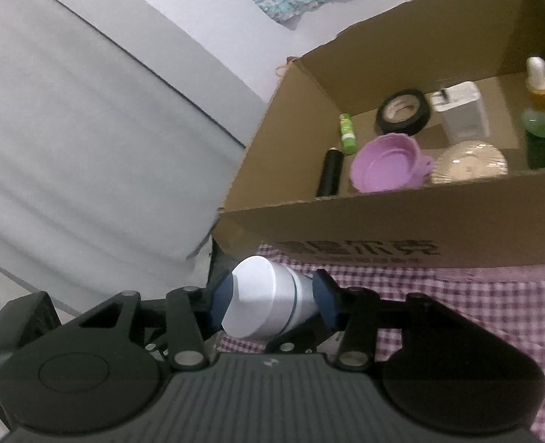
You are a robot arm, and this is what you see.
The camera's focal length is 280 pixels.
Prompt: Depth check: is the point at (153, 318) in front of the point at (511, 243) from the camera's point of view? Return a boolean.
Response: true

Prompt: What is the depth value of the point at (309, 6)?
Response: roughly 106.5cm

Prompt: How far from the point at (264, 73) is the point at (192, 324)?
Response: roughly 115.4cm

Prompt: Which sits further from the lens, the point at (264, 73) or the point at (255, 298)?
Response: the point at (264, 73)

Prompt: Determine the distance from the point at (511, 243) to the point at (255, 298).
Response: roughly 15.8cm

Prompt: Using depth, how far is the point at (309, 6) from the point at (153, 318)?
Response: roughly 147.1cm

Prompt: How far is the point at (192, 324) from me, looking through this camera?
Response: roughly 7.2cm

